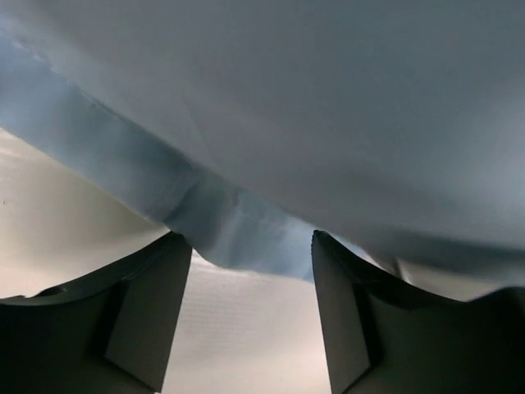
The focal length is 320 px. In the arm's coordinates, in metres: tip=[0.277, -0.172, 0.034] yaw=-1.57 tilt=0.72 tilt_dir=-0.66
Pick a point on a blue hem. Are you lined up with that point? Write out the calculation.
Blue hem: at (246, 234)
Going straight down, the gripper lands at: (235, 223)
Offset right in the image ~ 0.007 m
Offset up in the image ~ -0.008 m
Image right, in the arm's axes = (cos(yaw), sin(yaw)) = (cos(-1.57), sin(-1.57)) = (0.001, -1.000)
Image up, in the arm's axes = (-sin(yaw), cos(yaw)) = (1.000, 0.001)
Move = offset right * image right + offset up * image up = 0.007 * (0.001, -1.000) + (-0.008) * (1.000, 0.001) = (-0.008, -0.007) m
Goal = tip + move = (0.277, -0.172) + (-0.008, -0.007) = (0.269, -0.179) m
Length of the move = sqrt((-0.008)**2 + (-0.007)**2) = 0.011 m
Lined up (within 0.02 m)? 0.011 < 0.02, so yes
